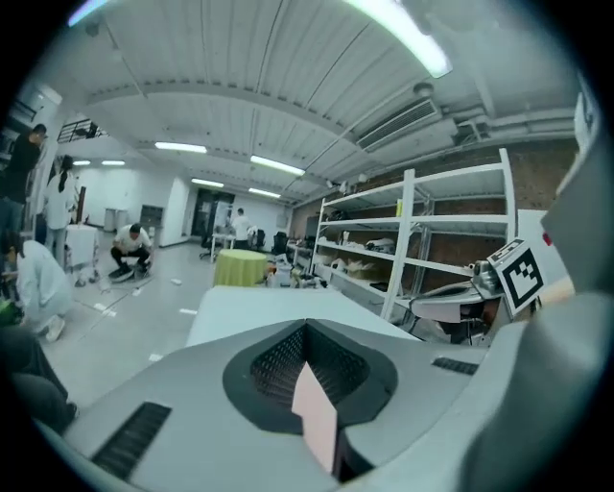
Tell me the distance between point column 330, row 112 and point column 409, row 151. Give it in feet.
4.4 feet
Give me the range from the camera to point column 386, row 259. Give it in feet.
7.3 feet
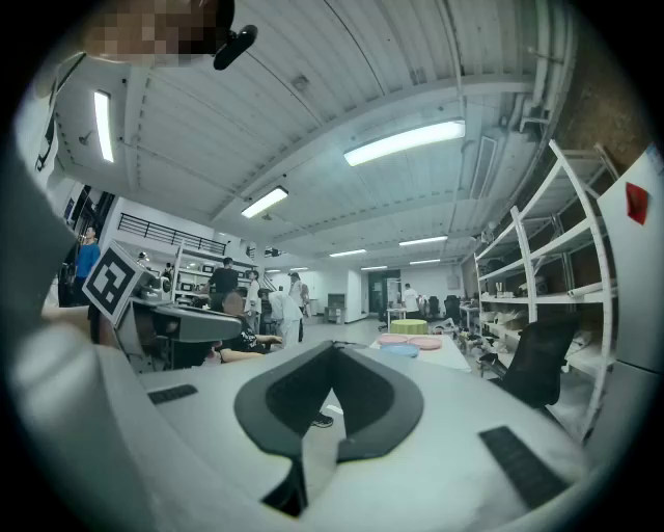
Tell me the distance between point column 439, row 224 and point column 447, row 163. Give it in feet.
7.4 feet
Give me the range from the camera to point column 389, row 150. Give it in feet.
4.4 feet
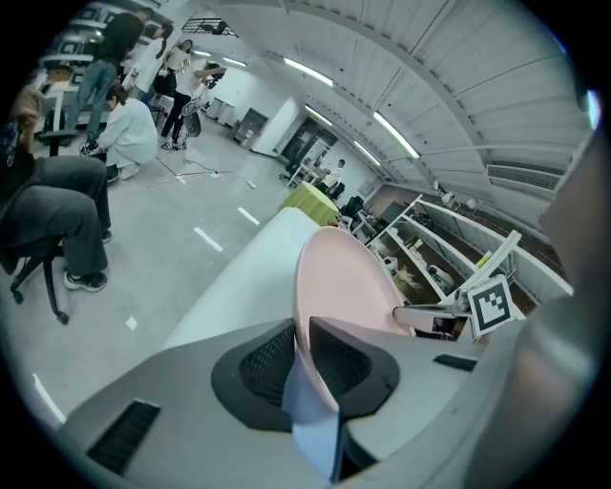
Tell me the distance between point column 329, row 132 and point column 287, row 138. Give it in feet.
6.1 feet
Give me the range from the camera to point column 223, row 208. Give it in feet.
5.2 feet
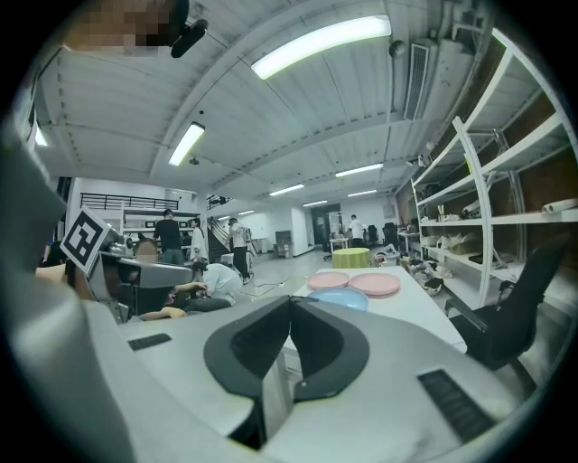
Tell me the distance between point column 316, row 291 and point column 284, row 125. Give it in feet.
8.5 feet
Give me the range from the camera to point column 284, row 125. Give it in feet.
6.8 feet
